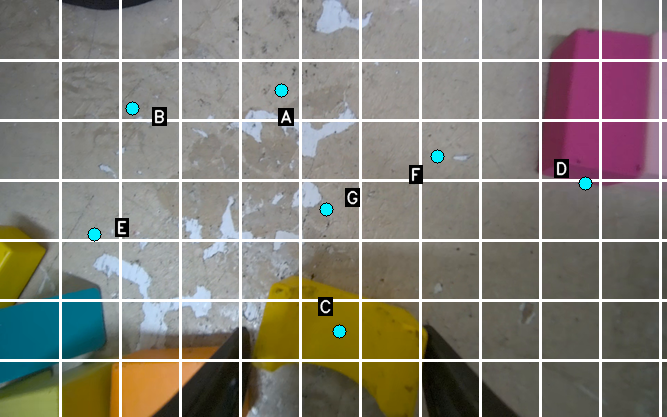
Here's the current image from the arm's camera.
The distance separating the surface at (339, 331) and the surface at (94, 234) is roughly 145 millimeters.
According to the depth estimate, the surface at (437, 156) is 116 millimeters from the camera.
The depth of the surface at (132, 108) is 140 millimeters.
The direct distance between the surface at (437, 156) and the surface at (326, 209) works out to 60 millimeters.
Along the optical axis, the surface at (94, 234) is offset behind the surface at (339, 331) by 43 millimeters.
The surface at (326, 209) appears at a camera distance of 118 millimeters.
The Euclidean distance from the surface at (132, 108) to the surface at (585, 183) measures 242 millimeters.
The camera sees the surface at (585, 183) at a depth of 107 millimeters.
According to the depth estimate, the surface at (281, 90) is 131 millimeters from the camera.
